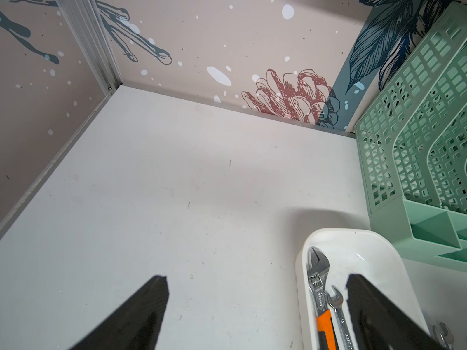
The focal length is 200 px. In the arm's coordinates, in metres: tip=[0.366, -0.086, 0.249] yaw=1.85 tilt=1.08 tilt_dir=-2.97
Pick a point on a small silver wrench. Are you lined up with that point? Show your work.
Small silver wrench: at (336, 302)
Spot straight below the gripper: (227, 303)
Offset right in the image ~ 0.173 m
Offset up in the image ~ 0.001 m
Image right, in the arm's axes = (cos(yaw), sin(yaw)) = (cos(1.85), sin(1.85)) = (-0.276, 0.961)
Image up, in the arm's axes = (-sin(yaw), cos(yaw)) = (-0.961, -0.276)
Move = offset right * image right + offset up * image up = 0.173 * (-0.276, 0.961) + 0.001 * (-0.961, -0.276) = (-0.049, 0.166) m
Goal = tip + move = (0.366, -0.086) + (-0.049, 0.166) = (0.317, 0.080) m
Distance to move = sqrt((-0.049)**2 + 0.166**2) = 0.173 m
Lined up (within 0.02 m)? 0.173 >= 0.02, so no
